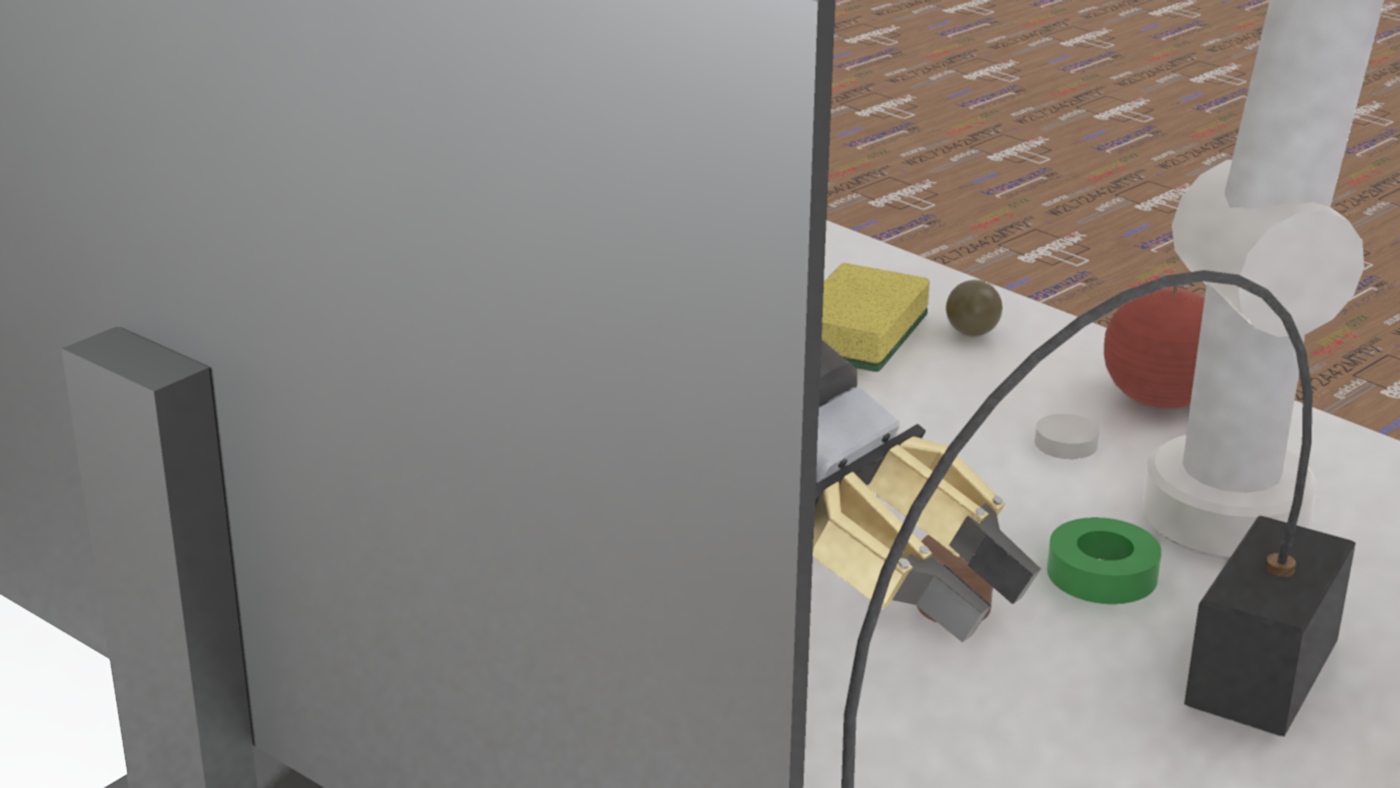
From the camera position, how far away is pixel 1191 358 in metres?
1.278

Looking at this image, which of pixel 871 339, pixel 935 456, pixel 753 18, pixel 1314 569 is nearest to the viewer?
pixel 753 18

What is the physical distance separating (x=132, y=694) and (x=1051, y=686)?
473 millimetres

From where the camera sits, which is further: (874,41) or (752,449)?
(874,41)

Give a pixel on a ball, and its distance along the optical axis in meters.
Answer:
[974,308], 1.393 meters

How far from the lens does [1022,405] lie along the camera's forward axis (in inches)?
52.21

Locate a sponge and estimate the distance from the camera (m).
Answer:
[871, 312], 1.384 m

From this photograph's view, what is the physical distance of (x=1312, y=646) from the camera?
1015 millimetres

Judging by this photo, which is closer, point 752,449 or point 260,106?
point 752,449

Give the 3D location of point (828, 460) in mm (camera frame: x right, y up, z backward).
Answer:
(56, -29, -880)

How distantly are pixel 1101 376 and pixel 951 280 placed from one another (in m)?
0.178

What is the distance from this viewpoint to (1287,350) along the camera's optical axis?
44.05 inches

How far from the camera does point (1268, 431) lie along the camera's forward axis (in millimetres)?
1141

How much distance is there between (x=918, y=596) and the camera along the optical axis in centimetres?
87.1

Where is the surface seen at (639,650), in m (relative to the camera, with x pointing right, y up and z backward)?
(-0.019, -0.082, -0.648)

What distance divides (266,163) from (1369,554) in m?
0.740

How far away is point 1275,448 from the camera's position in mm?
1150

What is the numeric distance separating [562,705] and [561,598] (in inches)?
1.72

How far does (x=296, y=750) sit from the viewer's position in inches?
31.76
